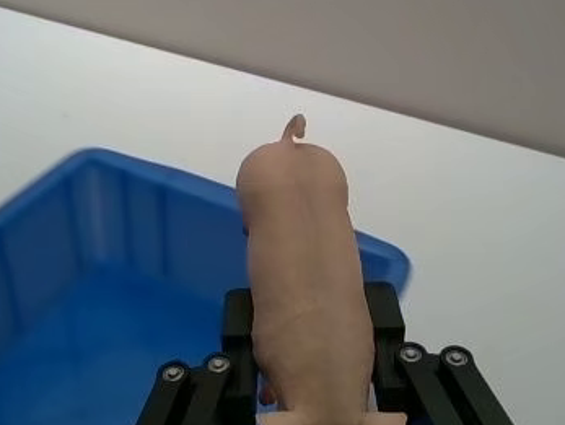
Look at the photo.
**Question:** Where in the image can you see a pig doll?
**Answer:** (x=302, y=256)

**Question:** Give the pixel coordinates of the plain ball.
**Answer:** I don't see a plain ball.

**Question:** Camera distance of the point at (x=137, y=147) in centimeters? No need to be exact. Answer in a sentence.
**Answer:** Seen from the camera, the point at (x=137, y=147) lies at a depth of 46 cm.

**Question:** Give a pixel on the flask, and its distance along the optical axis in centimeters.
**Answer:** No flask in view, so I can't say.

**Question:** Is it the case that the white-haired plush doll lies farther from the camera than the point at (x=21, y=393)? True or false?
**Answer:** I can't spot any white-haired plush doll.

